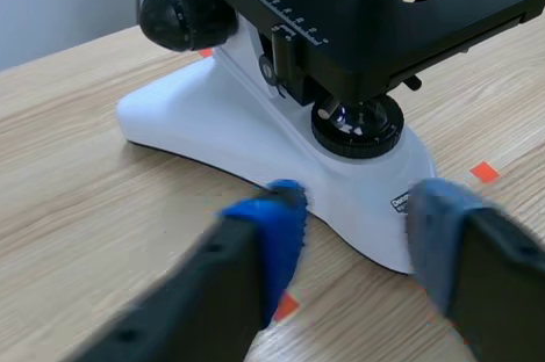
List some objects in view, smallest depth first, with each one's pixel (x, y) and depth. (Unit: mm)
1. red tape marker: [287, 305], 325 mm
2. red tape marker: [483, 172], 404 mm

